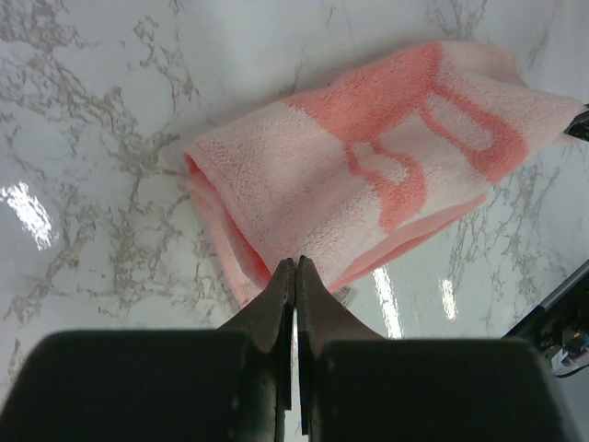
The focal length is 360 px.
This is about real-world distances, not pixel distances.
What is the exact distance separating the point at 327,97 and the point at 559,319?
0.46 m

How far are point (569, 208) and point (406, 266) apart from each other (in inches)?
10.41

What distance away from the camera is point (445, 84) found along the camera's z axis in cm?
22.5

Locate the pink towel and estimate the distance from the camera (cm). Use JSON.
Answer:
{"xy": [368, 166], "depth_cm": 19.4}

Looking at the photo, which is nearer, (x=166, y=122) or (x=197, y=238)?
(x=166, y=122)

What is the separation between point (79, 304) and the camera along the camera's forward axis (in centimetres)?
18.7

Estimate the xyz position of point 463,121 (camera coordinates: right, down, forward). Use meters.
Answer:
(0.100, -0.062, 0.220)

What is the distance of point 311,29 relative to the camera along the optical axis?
0.21m

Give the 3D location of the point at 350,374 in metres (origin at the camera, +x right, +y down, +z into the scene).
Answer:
(0.005, 0.014, 0.032)

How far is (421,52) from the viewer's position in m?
0.22

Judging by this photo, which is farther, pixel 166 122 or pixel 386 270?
pixel 386 270

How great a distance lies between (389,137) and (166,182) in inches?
5.14

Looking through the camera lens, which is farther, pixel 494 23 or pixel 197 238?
pixel 494 23

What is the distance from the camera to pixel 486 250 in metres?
0.36

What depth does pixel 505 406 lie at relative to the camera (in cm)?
3.0

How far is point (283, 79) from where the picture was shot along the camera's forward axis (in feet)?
0.70

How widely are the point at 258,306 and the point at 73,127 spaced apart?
0.14 meters

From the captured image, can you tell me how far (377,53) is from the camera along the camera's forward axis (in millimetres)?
242
